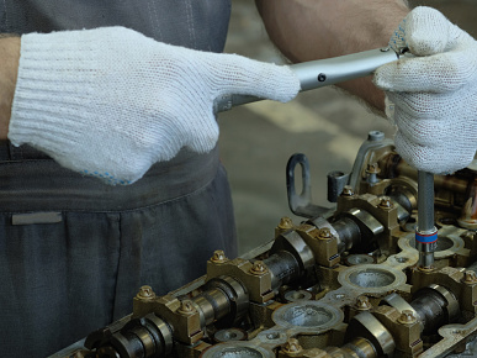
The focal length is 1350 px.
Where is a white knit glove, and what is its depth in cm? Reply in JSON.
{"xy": [127, 99], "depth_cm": 83.5}
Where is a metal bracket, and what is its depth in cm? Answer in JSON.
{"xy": [306, 193], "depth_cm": 115.2}
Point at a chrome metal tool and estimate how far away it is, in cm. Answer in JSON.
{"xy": [326, 72], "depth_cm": 89.7}
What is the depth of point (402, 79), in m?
0.92
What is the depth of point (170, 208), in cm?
107.7
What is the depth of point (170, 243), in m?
1.09
